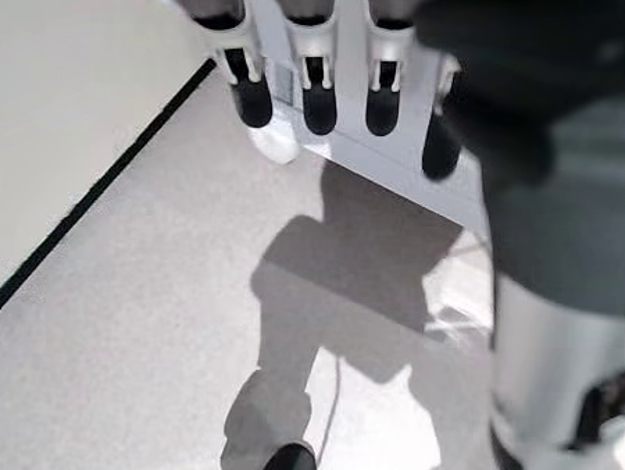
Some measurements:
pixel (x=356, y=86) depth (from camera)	408 millimetres.
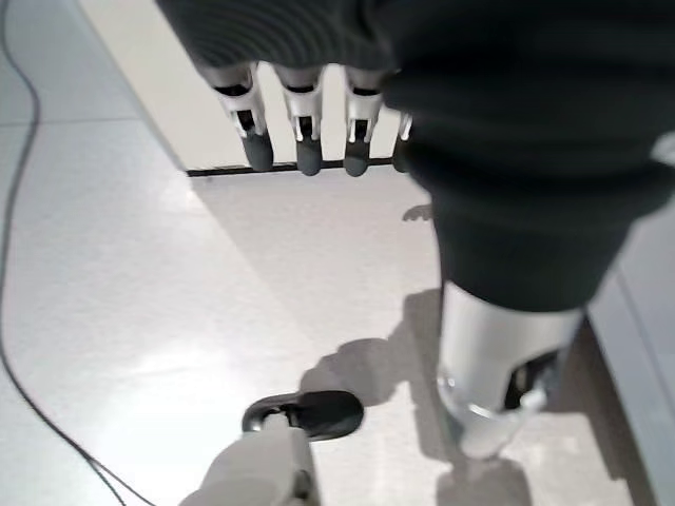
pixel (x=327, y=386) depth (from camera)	529 millimetres.
